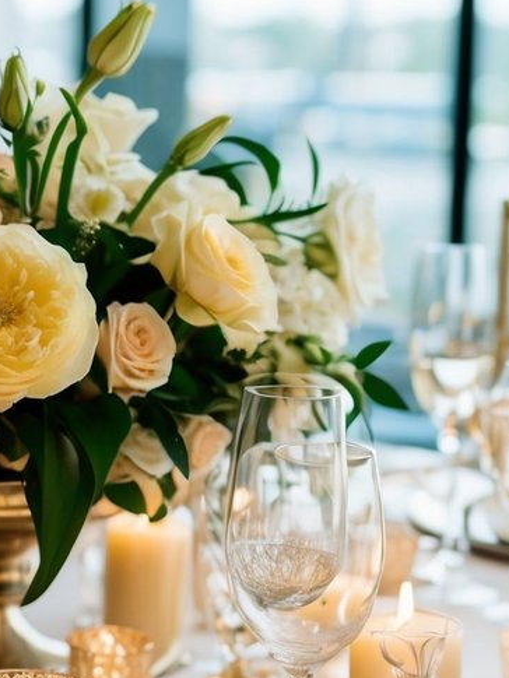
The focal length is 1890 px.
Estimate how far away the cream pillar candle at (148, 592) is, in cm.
154.5
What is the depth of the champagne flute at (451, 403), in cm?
187.8
